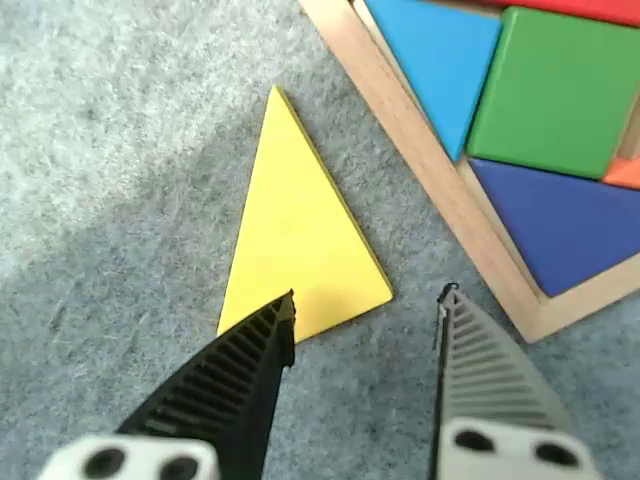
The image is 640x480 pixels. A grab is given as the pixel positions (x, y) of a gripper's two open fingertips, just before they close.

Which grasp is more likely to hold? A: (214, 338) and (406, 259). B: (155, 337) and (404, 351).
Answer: A

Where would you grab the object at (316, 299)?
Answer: [[200, 232], [429, 282]]

